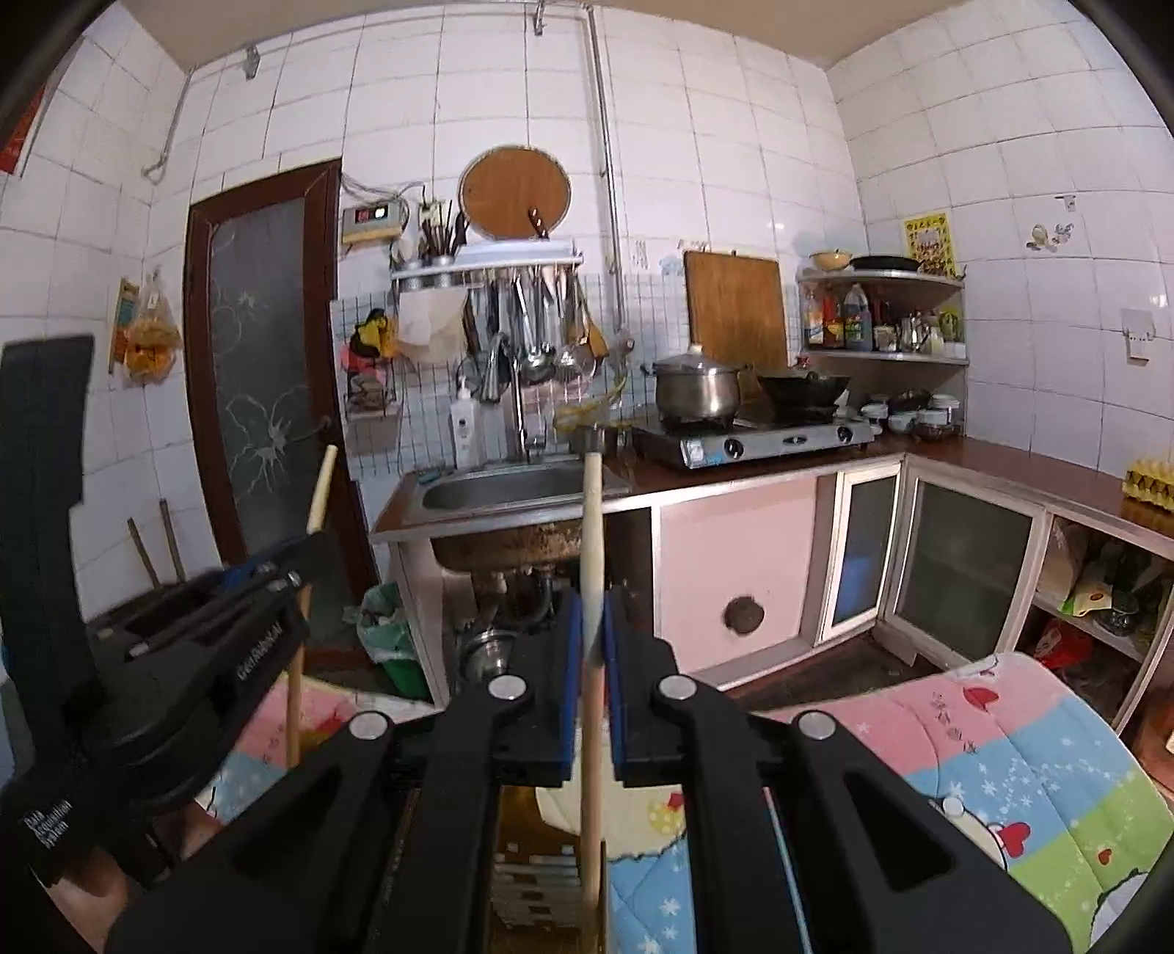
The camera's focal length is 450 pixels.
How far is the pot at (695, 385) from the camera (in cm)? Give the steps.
Physical size ≈ 23.0 cm
Edges: (656, 384), (738, 381)
Size in the image = √((738 − 656)² + (384 − 381)²) = 82 px
Depth = focal length × physical size ÷ size in the image = 450 × 23.0 ÷ 82 = 126.2 cm
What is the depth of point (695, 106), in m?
1.329
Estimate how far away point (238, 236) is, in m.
1.048
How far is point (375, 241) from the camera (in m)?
1.189
